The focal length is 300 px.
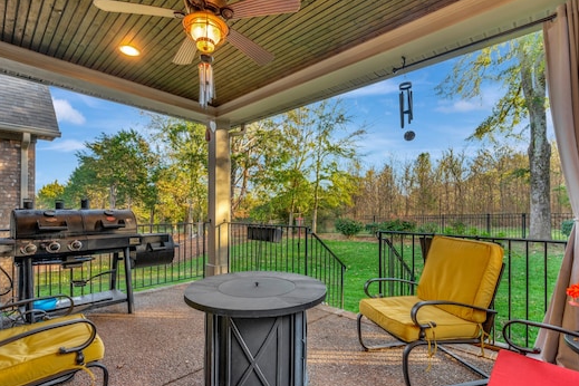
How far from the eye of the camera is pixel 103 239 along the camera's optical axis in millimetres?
3124

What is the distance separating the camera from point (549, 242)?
2.28m

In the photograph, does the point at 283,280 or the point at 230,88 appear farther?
the point at 230,88

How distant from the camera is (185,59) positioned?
2.59 m

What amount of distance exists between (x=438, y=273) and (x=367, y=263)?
516 cm

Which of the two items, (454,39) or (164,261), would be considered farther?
(164,261)

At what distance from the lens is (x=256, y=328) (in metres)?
1.62

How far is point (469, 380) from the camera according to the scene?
2012 mm

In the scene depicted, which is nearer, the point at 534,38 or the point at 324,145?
the point at 534,38

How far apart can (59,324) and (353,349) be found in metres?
2.11

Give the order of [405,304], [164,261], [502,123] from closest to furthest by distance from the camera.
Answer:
[405,304], [164,261], [502,123]

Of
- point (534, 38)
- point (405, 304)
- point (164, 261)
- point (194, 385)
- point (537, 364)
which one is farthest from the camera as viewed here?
point (534, 38)

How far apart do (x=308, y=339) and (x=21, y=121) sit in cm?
696

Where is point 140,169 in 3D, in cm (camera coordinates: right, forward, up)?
(-472, 936, 74)

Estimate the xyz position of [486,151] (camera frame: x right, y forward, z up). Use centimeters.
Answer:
(443, 680, 92)

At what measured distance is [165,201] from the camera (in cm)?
949

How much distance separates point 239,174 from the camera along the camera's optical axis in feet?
32.1

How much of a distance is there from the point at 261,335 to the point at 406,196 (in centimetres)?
719

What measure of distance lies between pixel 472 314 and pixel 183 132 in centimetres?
908

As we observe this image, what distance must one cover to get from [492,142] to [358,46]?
5344 millimetres

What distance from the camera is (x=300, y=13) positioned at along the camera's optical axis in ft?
8.71

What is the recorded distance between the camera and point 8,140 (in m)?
6.04

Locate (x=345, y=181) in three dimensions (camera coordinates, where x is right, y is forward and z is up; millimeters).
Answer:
(1761, 9462, 348)
